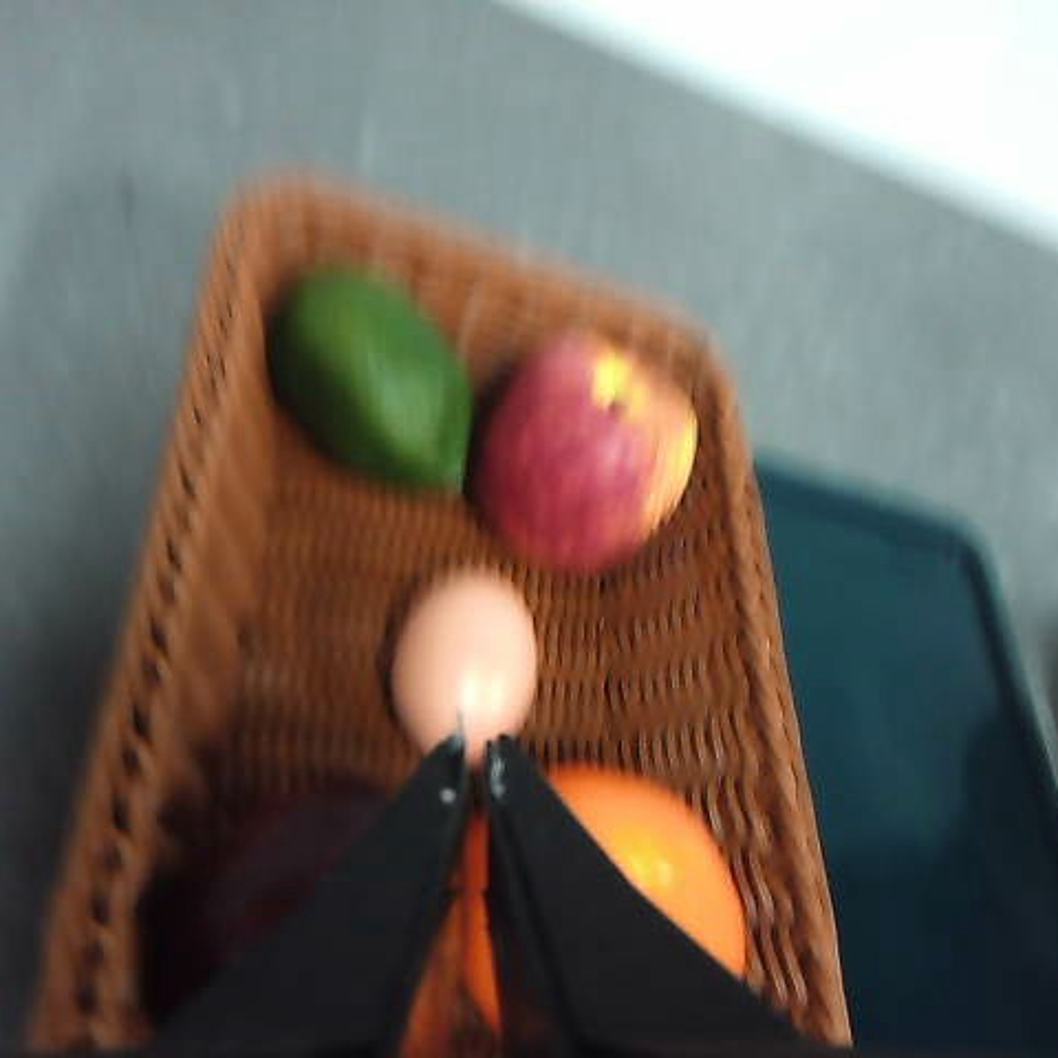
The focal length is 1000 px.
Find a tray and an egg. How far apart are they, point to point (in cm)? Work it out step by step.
Tray: pixel (968, 935), depth ≈ 37.8 cm
Egg: pixel (468, 651), depth ≈ 29.0 cm
Difference in the image plane ≈ 22.0 cm
Depth difference = 37.8 - 29.0 = 8.8 cm
Total distance = √(difference in the image plane² + depth difference²) = √(22.0² + 8.8²) = 23.7 cm
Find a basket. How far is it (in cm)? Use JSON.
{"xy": [283, 560], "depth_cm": 32.1}
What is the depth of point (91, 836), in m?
0.208
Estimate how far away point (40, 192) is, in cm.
36.7
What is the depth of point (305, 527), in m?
0.330
